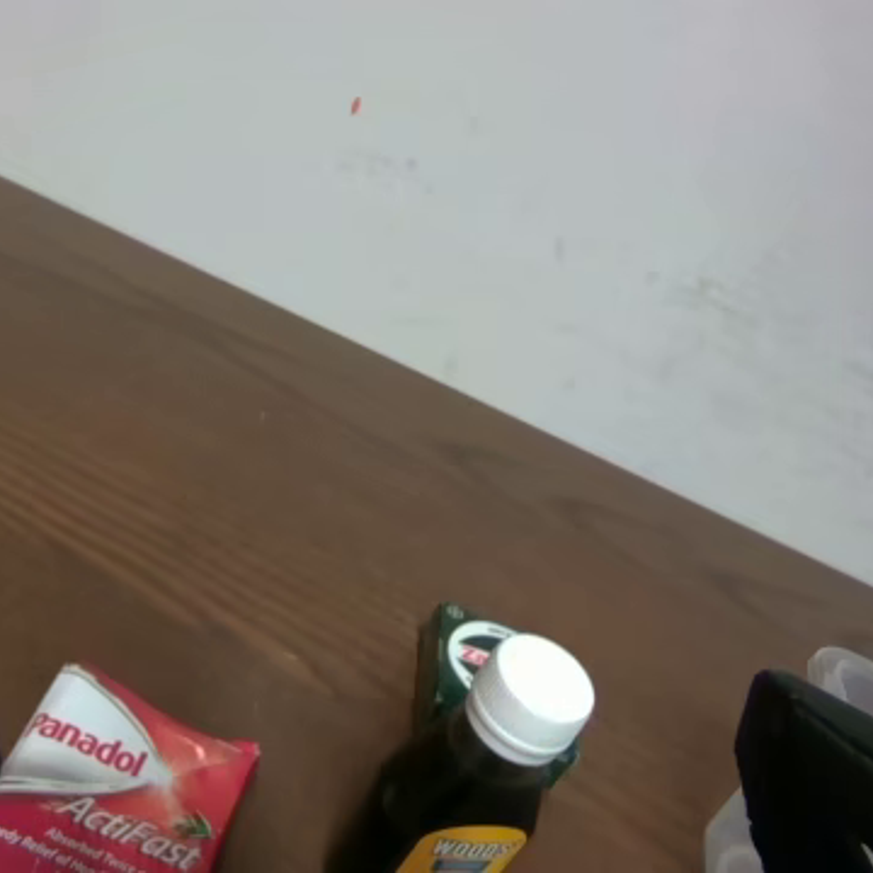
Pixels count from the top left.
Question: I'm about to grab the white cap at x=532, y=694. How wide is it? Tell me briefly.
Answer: From the image, the width of the white cap at x=532, y=694 is estimated at 1.1 in.

